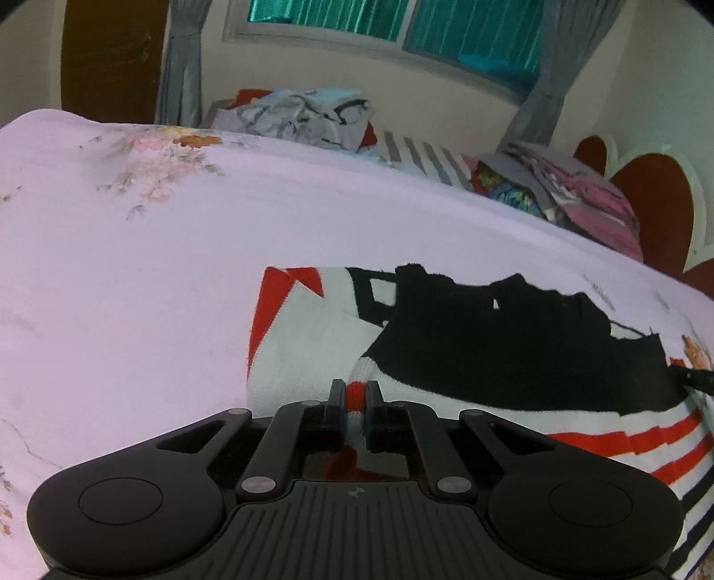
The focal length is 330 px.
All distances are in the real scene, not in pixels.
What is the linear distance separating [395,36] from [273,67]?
0.618 metres

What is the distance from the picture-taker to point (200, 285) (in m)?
0.193

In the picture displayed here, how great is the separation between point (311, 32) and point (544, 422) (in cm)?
175.0

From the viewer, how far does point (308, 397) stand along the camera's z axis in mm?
150

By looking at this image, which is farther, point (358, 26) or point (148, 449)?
point (358, 26)

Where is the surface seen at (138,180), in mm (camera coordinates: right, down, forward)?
(-209, -122, 250)

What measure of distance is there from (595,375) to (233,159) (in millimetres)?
404

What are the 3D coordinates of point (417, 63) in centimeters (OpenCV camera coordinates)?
(29.3, -120.7, 129.3)

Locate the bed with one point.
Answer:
(134, 290)

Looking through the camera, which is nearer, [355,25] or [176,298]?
[176,298]

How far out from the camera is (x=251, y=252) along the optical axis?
22.5cm

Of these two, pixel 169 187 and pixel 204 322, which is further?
pixel 169 187

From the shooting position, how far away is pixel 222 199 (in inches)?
10.24

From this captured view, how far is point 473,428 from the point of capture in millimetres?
85

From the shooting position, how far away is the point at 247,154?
0.329m

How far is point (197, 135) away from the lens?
0.339 metres

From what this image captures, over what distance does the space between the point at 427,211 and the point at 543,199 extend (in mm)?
801

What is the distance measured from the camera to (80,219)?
0.648 ft
